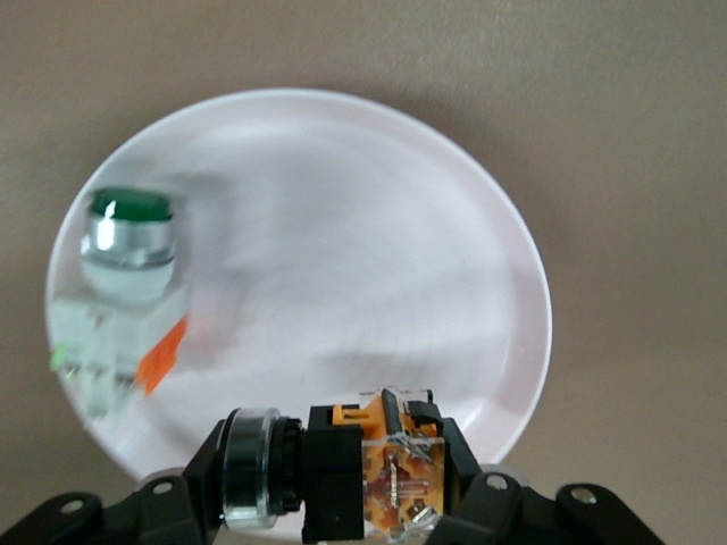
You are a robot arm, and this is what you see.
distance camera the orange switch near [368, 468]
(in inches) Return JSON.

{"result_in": 5.0}

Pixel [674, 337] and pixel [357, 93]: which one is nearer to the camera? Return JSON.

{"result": "pixel [357, 93]"}

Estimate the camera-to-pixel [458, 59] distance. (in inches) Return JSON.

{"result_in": 5.8}

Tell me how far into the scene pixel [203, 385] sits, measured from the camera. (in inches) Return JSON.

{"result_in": 7.5}

